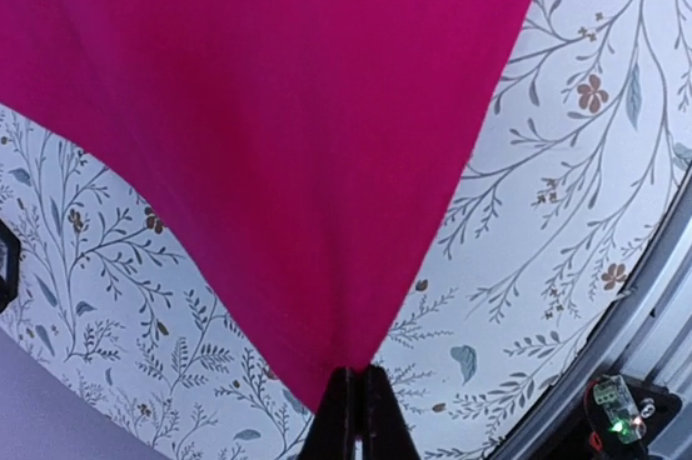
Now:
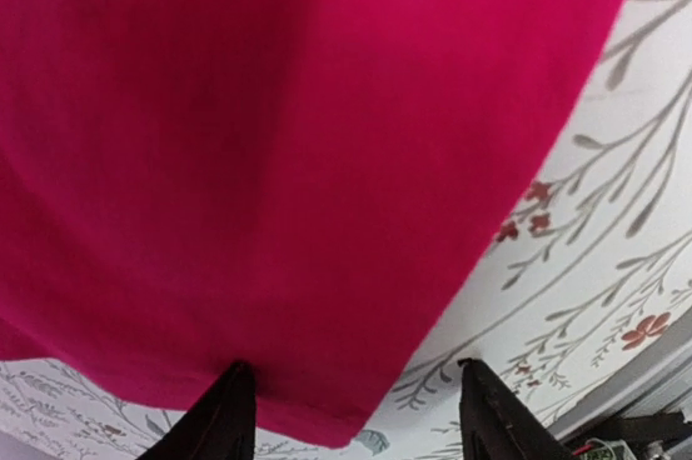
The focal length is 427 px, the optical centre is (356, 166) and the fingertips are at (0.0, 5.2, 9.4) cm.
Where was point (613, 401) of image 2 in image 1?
[610, 349]
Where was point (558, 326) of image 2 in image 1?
[567, 259]
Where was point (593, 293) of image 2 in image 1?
[580, 239]
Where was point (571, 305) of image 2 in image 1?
[571, 245]
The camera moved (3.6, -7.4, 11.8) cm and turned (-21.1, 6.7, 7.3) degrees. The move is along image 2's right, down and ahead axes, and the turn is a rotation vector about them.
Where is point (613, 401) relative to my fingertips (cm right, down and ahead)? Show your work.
Match in image 1: (610, 349)
Lens distortion: noticeable, but triangulation still works here
Corrected for the turn = (610, 349) rotated by (21.1, -6.7, -7.3) degrees = (541, 151)
Shift in y = 151 - 401 = -250 px
Pixels from centre = 151 - 166 = -15 px
Depth = (focal length * move down - pixels from centre * move ahead) / shift = (427 * (-7.4) - (-15) * 11.8) / (-250) = (-3159.8 - (-177)) / (-250) = -2982.8 / (-250) = 11.9 cm
Right of the camera ≈ 9.3 cm
Down from the camera ≈ 8.5 cm
Offset = (right, down, depth) - fingertips = (9.3, 8.5, 11.9) - (0.0, 5.2, 9.4) = (9.3, 3.3, 2.5) cm
Between the fingers? no
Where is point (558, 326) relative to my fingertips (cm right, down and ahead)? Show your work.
Match in image 1: (567, 259)
Lens distortion: noticeable, but triangulation still works here
Corrected for the turn = (567, 259) rotated by (21.1, -6.7, -7.3) degrees = (507, 76)
Shift in y = 76 - 326 = -250 px
Pixels from centre = 76 - 166 = -90 px
Depth = (focal length * move down - pixels from centre * move ahead) / shift = (427 * (-7.4) - (-90) * 11.8) / (-250) = (-3159.8 - (-1062)) / (-250) = -2097.8 / (-250) = 8.4 cm
Right of the camera ≈ 4.5 cm
Down from the camera ≈ 3.6 cm
Offset = (right, down, depth) - fingertips = (4.5, 3.6, 8.4) - (0.0, 5.2, 9.4) = (4.5, -1.6, -1.0) cm
Between the fingers? no
